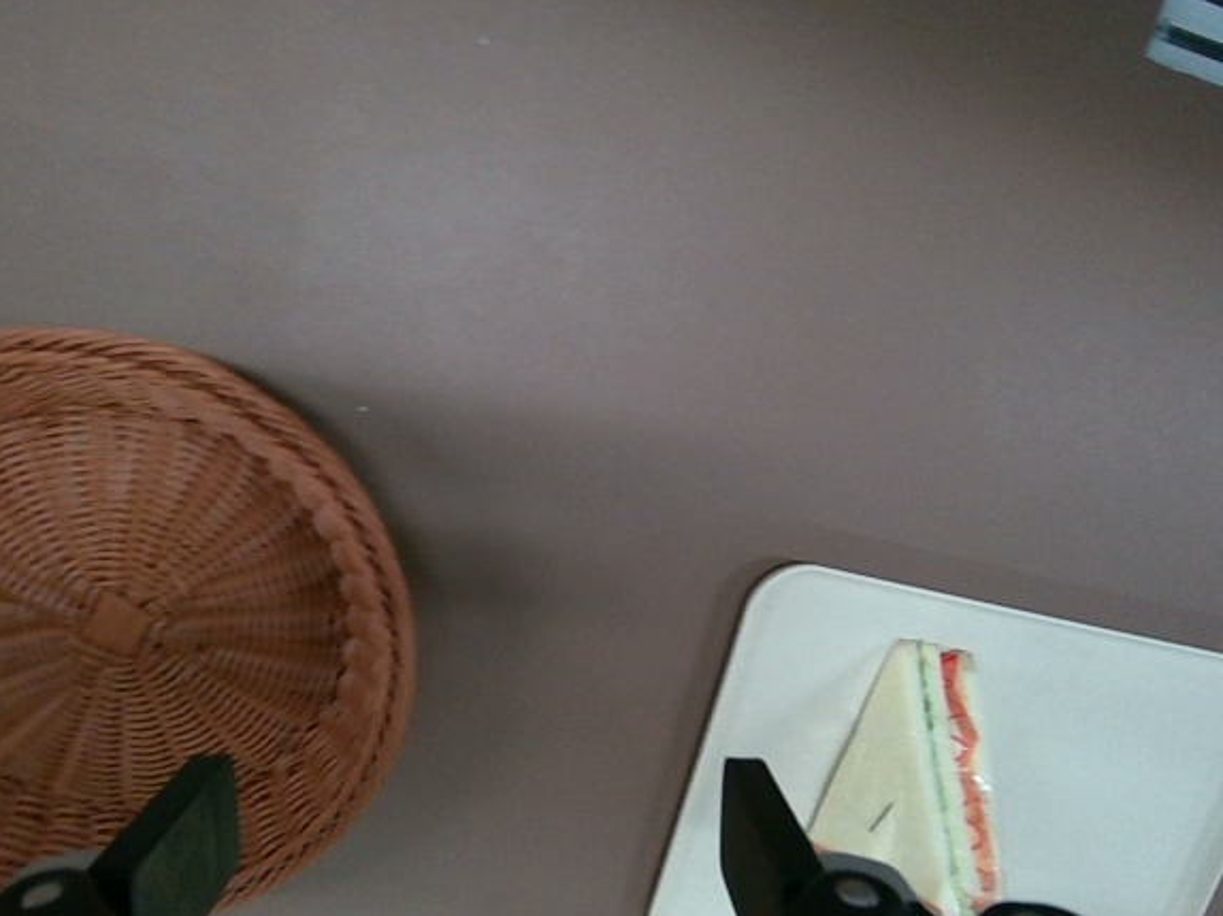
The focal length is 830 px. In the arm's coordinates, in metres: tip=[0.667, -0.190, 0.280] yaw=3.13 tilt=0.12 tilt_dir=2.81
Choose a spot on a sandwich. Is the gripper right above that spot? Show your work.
Sandwich: pixel (912, 778)
Going straight down, the gripper lands at: (460, 497)
Error right in the picture ≈ 0.233 m
Error up in the picture ≈ -0.151 m
Picture right, in the arm's axes = (cos(yaw), sin(yaw)) = (cos(3.13), sin(3.13)) = (-1.000, 0.012)
Picture up, in the arm's axes = (-sin(yaw), cos(yaw)) = (-0.012, -1.000)
Move = error right × picture right + error up × picture up = 0.233 × (-1.000, 0.012) + (-0.151) × (-0.012, -1.000) = (-0.231, 0.154) m
Target = tip + move = (0.667, -0.190) + (-0.231, 0.154) = (0.436, -0.036) m
Distance to move = √((-0.231)² + 0.154²) = 0.278 m
Lined up (within 0.02 m)? 0.278 ≥ 0.02, so no
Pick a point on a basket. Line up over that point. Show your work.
Basket: pixel (96, 620)
Going straight down, the gripper lands at: (460, 497)
Error right in the picture ≈ -0.186 m
Error up in the picture ≈ -0.055 m
Picture right, in the arm's axes = (cos(yaw), sin(yaw)) = (cos(3.13), sin(3.13)) = (-1.000, 0.012)
Picture up, in the arm's axes = (-sin(yaw), cos(yaw)) = (-0.012, -1.000)
Move = error right × picture right + error up × picture up = -0.186 × (-1.000, 0.012) + (-0.055) × (-0.012, -1.000) = (0.187, 0.053) m
Target = tip + move = (0.667, -0.190) + (0.187, 0.053) = (0.854, -0.137) m
Distance to move = √(0.187² + 0.053²) = 0.194 m
Lined up already (within 0.02 m)? 0.194 ≥ 0.02, so no
